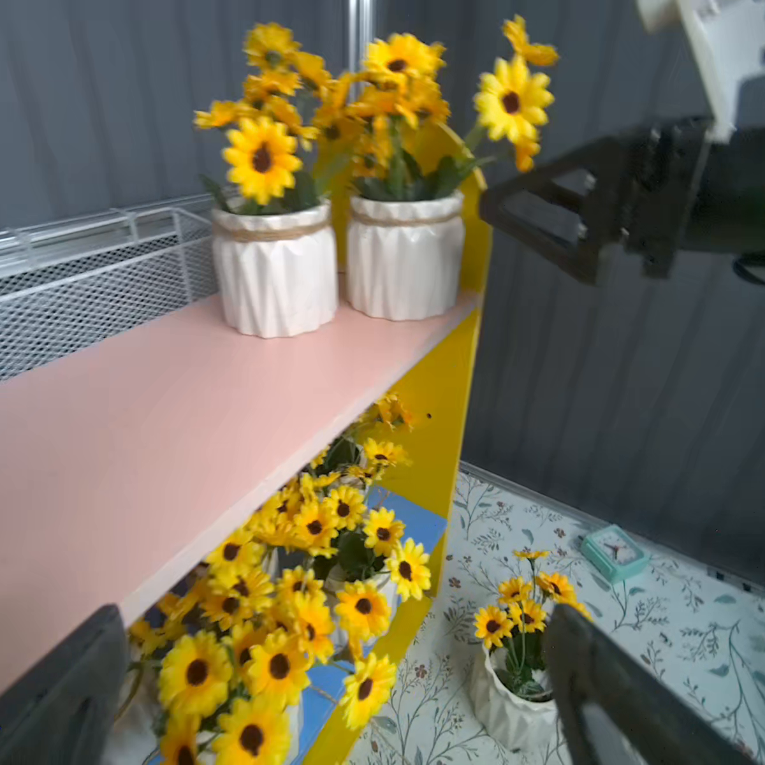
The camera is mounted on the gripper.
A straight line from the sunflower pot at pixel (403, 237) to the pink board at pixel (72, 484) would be 24.3 cm long.
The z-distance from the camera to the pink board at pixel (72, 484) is 19.8 cm.
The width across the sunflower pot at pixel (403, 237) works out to 8.5 cm.
